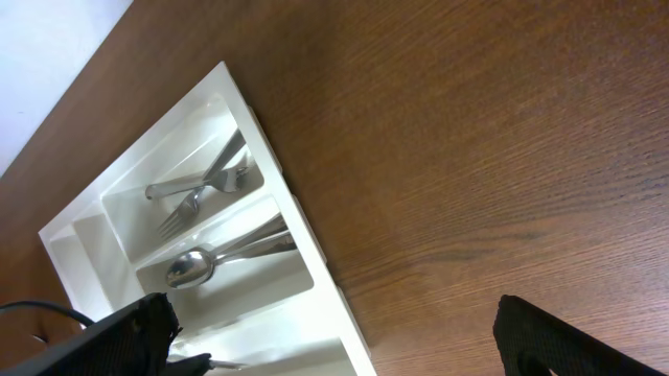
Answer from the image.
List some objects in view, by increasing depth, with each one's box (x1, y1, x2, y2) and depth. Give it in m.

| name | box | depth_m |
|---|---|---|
| white cutlery tray | [40, 63, 375, 376] | 0.376 |
| silver spoon | [165, 230, 297, 289] | 0.402 |
| silver fork | [158, 187, 204, 240] | 0.412 |

